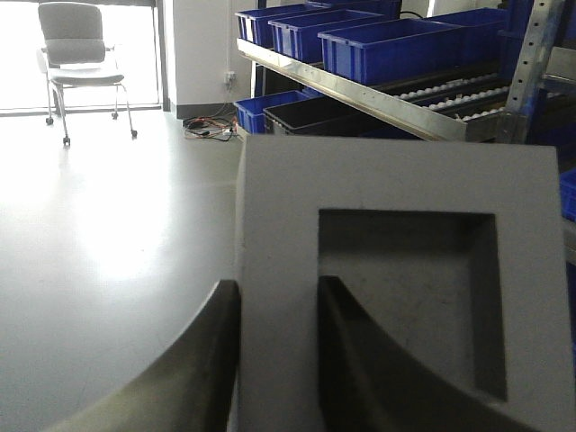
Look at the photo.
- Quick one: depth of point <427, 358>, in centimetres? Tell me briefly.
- Close to 11.9 centimeters.
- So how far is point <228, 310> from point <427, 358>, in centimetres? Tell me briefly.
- roughly 5.7 centimeters
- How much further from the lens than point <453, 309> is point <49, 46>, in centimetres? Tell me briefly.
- Around 305.2 centimeters deeper.
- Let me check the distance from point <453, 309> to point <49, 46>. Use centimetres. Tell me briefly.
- Straight line: 364.1 centimeters.
